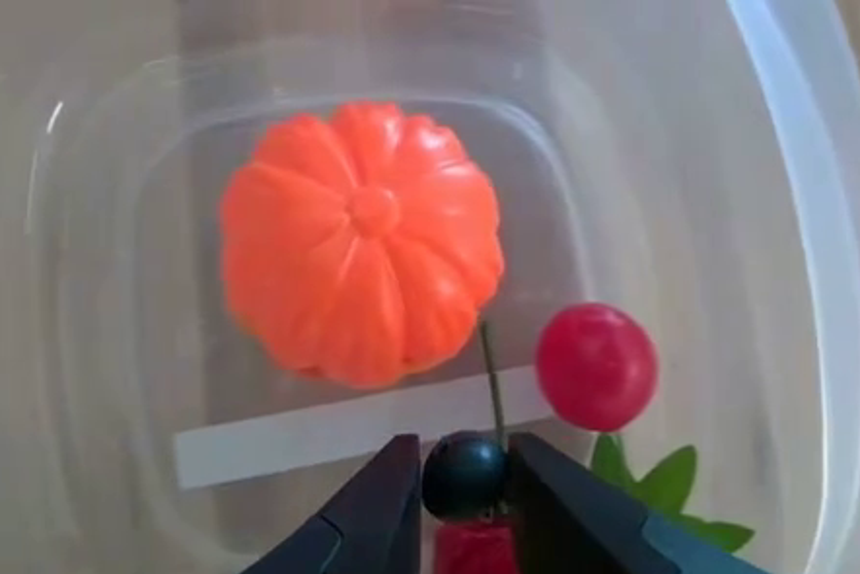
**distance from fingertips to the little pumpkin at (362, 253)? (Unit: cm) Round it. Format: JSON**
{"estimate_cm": 4}

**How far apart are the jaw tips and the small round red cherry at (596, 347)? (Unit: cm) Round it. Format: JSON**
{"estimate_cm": 4}

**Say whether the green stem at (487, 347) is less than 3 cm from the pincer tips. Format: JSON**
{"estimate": false}

